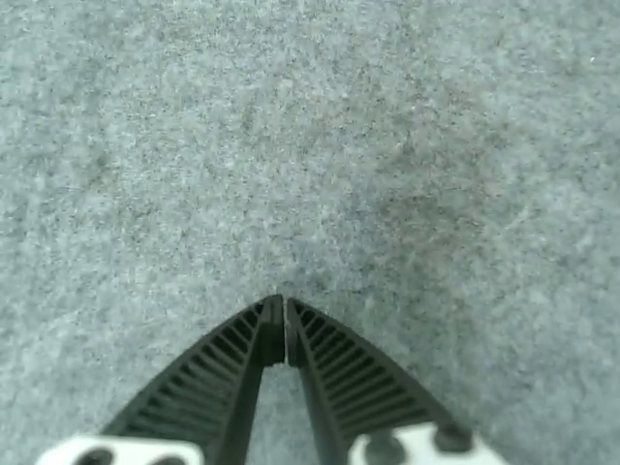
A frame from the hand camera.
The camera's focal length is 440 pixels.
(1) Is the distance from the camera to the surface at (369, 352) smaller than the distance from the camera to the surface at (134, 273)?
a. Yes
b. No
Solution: a
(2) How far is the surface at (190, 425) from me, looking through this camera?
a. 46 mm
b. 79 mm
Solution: b
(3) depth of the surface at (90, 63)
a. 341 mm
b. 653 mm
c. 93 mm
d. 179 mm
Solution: d
